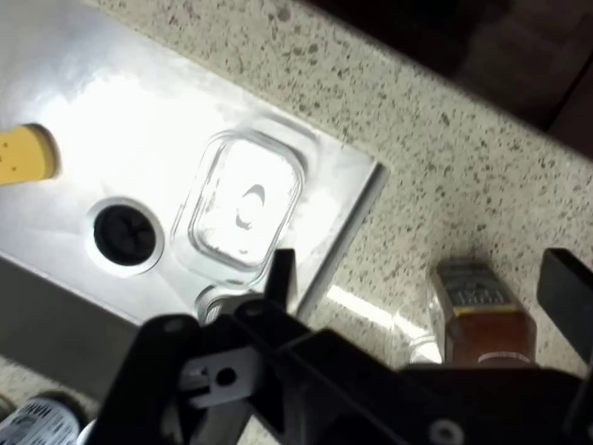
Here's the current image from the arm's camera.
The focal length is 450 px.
Question: Tell me the distance between the tea bottle at column 485, row 322 and the sink at column 63, row 124. Measure in inches.
Answer: around 22.7 inches

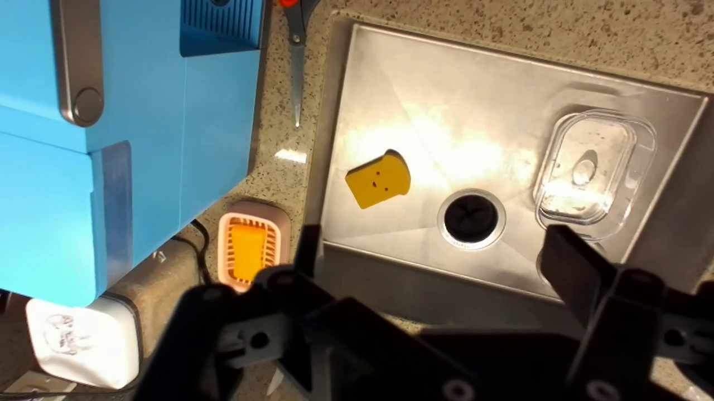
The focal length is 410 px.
Question: Tell me the distance between point column 158, row 287 and the sink at column 401, row 73. Measure in inches.
Answer: around 18.3 inches

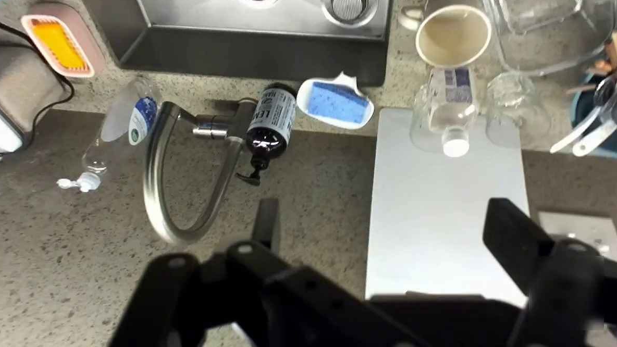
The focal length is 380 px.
Question: Tell me the distance between the white cutting board at column 442, row 207 and point column 27, row 207. Measure in inches.
Answer: around 30.0 inches

